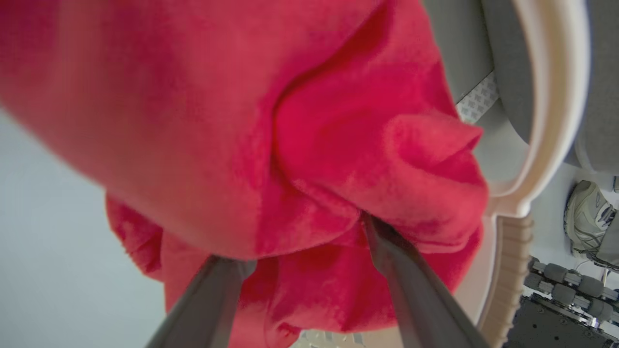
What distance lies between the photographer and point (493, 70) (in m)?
0.26

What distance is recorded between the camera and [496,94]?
274 millimetres

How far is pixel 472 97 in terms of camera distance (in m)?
0.27

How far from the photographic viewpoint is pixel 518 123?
0.27m

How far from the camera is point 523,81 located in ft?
0.74

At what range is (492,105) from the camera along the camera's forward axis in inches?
11.07

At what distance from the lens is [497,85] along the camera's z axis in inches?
10.39

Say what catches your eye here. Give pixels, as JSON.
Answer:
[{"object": "red clothing", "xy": [290, 121]}, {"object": "sneaker", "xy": [587, 218]}]

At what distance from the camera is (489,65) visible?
0.26 m
